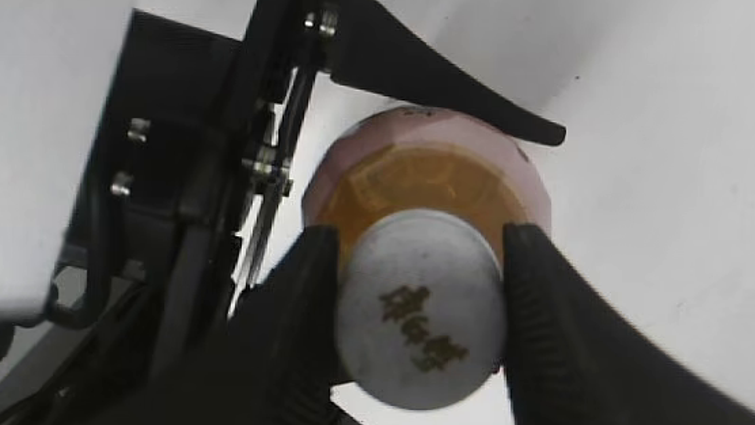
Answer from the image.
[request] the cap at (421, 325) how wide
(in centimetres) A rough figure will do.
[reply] approx. 3 centimetres
